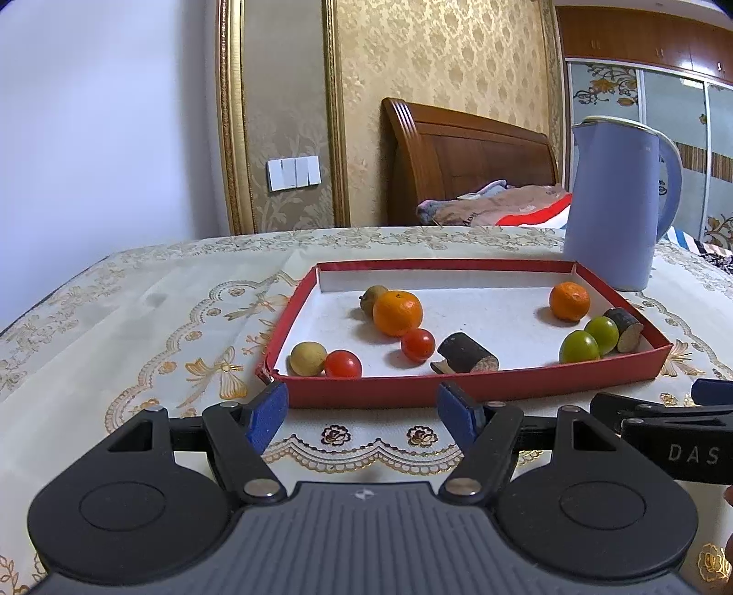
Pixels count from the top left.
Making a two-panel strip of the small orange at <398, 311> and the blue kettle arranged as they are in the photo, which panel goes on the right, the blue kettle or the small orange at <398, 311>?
The blue kettle
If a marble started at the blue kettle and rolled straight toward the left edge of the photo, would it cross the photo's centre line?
Yes
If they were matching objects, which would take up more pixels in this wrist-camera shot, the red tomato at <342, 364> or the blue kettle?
The red tomato
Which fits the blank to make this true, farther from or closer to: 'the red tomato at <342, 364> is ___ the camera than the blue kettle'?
Closer to
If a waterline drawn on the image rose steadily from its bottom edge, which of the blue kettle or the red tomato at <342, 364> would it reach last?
The blue kettle
